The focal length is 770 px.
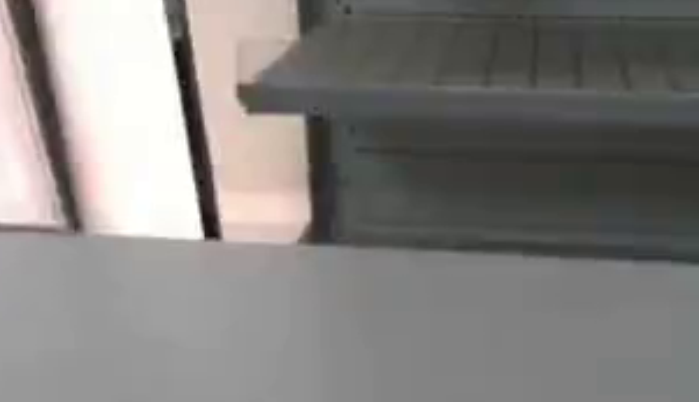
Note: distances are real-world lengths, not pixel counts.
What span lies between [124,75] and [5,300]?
141.5 centimetres

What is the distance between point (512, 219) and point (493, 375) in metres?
1.056

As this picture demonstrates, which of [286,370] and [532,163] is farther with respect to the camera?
[532,163]

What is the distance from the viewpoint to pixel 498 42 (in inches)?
43.27

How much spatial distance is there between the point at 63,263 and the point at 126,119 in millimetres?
1408

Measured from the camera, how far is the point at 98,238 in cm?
45.8

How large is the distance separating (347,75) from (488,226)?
48.3 cm

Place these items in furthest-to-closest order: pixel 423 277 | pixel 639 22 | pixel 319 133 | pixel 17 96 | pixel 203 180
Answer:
pixel 17 96 → pixel 319 133 → pixel 639 22 → pixel 203 180 → pixel 423 277

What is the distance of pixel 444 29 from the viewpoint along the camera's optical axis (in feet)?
3.872

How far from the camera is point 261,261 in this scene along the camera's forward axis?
1.366 ft

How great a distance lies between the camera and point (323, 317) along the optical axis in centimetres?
36.2

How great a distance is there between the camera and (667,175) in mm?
1241

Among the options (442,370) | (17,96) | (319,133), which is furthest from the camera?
(17,96)

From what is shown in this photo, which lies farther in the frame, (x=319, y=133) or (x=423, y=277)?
(x=319, y=133)

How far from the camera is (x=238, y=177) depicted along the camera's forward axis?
1.736m

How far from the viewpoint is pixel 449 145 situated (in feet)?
4.338

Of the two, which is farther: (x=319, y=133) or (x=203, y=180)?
(x=319, y=133)

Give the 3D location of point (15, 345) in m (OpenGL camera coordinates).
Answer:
(-0.148, -0.065, -0.360)

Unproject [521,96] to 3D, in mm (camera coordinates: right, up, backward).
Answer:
(202, 121, -896)

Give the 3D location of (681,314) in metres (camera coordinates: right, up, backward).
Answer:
(0.155, -0.052, -0.338)

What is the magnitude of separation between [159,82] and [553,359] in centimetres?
152.2

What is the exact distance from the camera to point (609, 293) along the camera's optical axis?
0.359 m

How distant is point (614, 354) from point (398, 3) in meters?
1.047
